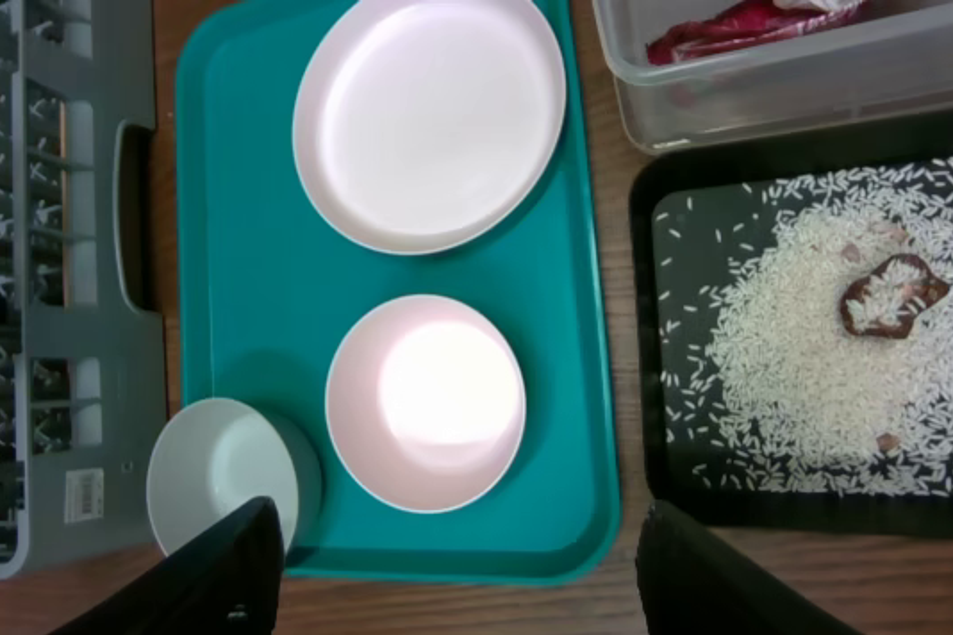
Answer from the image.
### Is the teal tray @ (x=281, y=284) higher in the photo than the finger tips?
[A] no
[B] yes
B

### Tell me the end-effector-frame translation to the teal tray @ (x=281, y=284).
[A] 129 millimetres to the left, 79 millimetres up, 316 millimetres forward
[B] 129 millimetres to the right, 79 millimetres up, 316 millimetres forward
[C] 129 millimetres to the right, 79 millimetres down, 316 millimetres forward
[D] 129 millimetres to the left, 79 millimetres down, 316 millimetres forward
D

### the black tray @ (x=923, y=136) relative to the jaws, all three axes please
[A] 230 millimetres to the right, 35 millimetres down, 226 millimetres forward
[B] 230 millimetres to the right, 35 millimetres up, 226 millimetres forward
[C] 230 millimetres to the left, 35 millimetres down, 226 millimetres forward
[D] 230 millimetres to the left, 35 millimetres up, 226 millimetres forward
B

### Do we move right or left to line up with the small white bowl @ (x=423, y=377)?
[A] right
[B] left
B

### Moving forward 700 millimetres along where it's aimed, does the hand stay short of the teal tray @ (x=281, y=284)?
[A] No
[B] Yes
A

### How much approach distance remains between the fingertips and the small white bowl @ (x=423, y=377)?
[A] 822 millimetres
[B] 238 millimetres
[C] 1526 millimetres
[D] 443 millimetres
B

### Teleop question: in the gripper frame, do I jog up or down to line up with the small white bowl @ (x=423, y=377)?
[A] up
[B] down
B

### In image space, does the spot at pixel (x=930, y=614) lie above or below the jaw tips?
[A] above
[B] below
B

